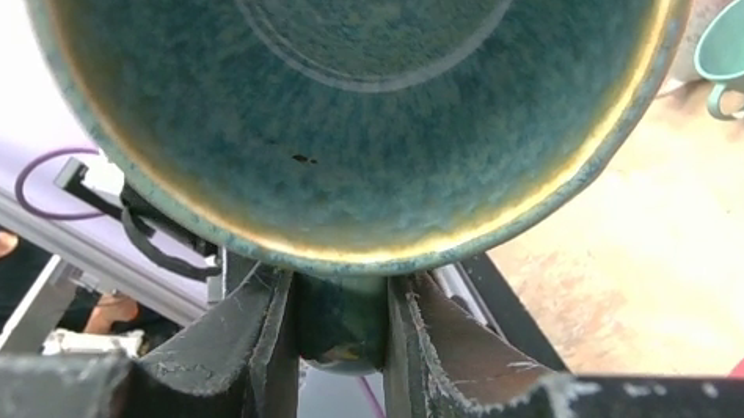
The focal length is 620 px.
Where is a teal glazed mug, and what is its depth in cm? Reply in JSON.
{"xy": [357, 29], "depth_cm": 13.7}
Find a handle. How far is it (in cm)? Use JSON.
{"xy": [719, 90], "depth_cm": 48.3}
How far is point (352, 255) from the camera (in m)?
0.111
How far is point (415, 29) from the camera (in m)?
0.135
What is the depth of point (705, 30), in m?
0.519
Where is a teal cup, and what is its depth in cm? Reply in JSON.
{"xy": [733, 55], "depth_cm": 51.4}
